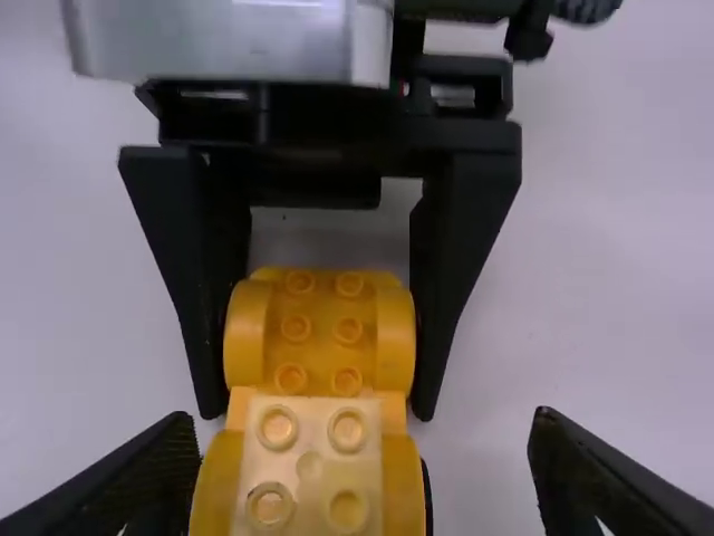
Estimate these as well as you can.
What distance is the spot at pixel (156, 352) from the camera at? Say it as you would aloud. One hundred fifty-two millimetres
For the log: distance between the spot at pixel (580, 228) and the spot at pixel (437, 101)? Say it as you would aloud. One hundred three millimetres
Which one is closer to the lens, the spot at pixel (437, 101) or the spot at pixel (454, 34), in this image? The spot at pixel (437, 101)
